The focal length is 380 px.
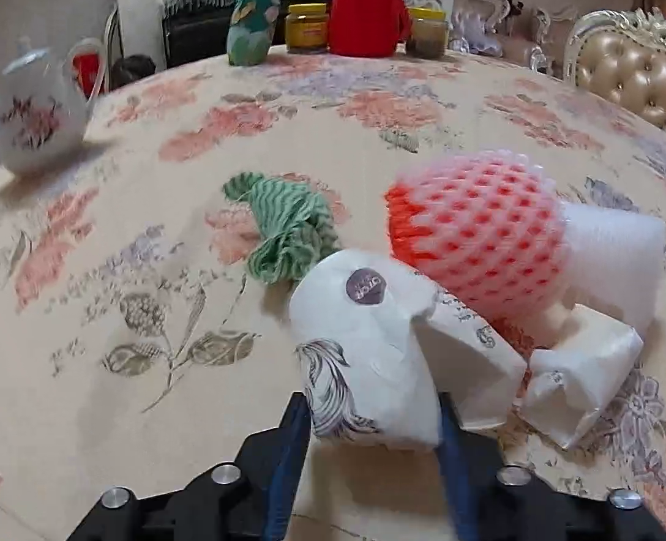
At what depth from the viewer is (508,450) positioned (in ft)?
0.398

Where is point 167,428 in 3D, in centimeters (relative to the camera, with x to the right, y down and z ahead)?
(-6.9, 6.1, 13.2)

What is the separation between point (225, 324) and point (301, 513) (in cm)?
9.4

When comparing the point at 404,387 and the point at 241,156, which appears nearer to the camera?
the point at 404,387

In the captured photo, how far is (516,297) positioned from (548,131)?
368 millimetres

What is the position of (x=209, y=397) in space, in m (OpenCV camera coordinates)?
(-0.052, 0.051, 0.144)

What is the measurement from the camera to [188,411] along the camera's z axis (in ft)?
0.453

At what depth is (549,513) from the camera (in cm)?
5.4

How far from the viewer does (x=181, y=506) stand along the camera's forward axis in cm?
6.3

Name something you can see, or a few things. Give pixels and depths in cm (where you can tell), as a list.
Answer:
- flowered tablecloth (125,459): 12.0 cm
- green net (288,229)
- crumpled white printed paper wrapper (364,336): 11.1 cm
- white teapot (37,116)
- pink foam fruit net (480,232)
- folded white paper pack (584,379): 10.8 cm

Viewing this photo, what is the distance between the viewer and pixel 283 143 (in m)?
0.326

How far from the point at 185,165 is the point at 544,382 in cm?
30.7

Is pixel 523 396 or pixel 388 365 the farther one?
pixel 523 396

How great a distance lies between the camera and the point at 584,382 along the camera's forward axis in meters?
0.108

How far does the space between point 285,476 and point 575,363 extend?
0.107m

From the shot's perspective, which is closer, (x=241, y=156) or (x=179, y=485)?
(x=179, y=485)

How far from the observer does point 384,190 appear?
26.3 centimetres

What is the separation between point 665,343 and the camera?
0.153 metres
